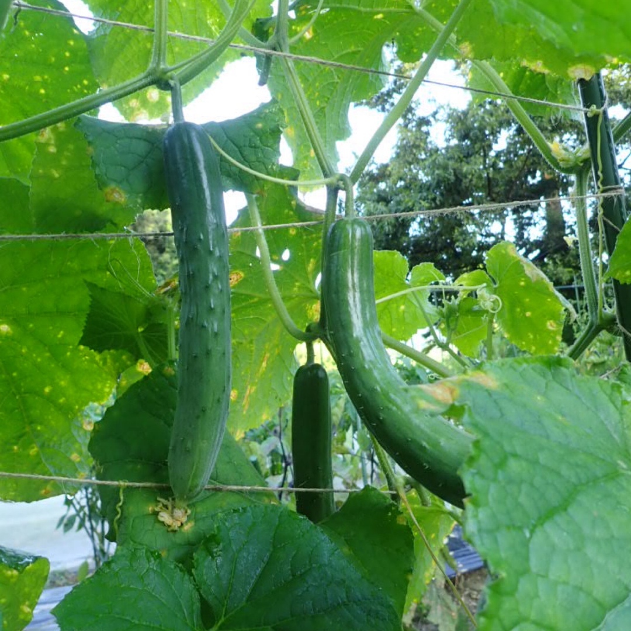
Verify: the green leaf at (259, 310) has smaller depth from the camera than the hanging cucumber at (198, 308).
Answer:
no
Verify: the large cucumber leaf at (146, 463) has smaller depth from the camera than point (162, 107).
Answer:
yes
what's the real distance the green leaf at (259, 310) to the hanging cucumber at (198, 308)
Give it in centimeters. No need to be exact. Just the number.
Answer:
21
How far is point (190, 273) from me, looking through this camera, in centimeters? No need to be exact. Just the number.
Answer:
58
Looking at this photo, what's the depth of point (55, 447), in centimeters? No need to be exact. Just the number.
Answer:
79
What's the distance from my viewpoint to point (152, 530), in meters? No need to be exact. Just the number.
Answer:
0.60
